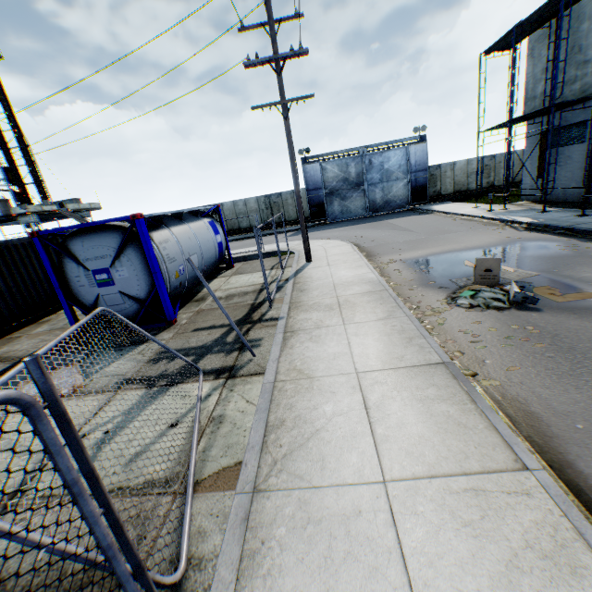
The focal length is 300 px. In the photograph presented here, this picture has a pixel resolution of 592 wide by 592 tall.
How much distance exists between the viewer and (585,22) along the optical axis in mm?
13984

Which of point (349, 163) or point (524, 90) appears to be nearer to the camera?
point (524, 90)

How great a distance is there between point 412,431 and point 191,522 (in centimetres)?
249

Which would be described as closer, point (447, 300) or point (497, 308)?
point (497, 308)

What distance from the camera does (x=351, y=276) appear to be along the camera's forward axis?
32.2 ft

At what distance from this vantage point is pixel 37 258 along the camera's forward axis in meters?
11.3

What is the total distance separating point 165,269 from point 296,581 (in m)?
7.54

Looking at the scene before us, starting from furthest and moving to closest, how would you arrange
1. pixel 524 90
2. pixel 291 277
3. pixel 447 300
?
1. pixel 524 90
2. pixel 291 277
3. pixel 447 300

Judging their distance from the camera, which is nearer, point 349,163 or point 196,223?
point 196,223

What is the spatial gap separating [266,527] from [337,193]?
29238 millimetres

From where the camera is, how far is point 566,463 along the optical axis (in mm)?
2980

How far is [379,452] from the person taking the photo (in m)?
3.23

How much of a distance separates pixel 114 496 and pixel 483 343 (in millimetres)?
5817

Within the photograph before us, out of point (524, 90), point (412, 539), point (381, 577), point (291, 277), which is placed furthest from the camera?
point (524, 90)

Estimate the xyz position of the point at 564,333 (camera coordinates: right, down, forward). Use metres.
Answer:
(4.63, 0.65, 5.10)

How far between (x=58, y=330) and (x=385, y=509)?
10825 millimetres

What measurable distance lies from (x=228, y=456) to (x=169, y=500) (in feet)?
2.71

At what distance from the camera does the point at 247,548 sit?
2.55 m

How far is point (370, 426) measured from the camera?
360 centimetres

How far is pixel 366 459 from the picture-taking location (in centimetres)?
318

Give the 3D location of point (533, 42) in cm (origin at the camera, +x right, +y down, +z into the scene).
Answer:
(1375, -1472, 1716)

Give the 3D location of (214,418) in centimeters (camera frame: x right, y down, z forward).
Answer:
(-117, 175, 421)

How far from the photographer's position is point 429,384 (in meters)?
4.14
